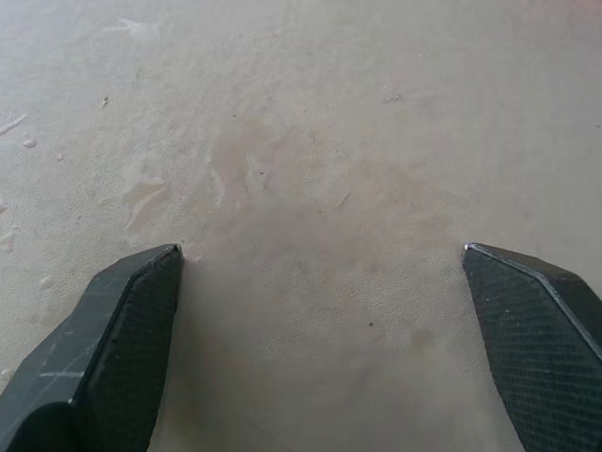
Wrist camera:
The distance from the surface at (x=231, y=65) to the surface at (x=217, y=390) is 9.4 centimetres.
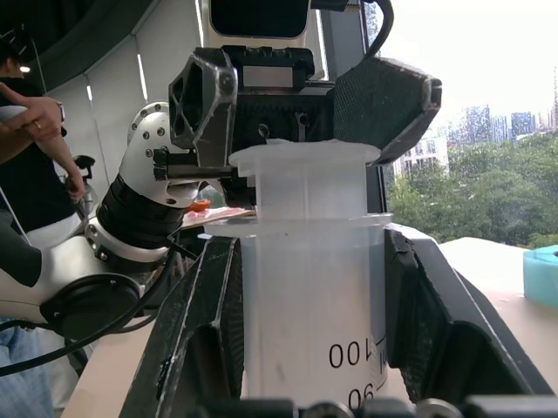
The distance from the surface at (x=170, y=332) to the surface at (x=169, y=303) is 0.9 centimetres.
